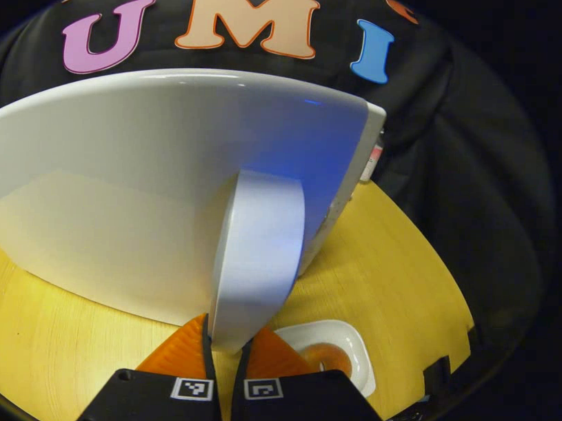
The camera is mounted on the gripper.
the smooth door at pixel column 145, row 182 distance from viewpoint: 75 mm
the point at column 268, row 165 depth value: 76 mm
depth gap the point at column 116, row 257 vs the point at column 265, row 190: 32 mm
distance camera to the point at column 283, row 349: 86 mm
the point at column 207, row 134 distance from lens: 66 mm
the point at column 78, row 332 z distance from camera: 121 mm
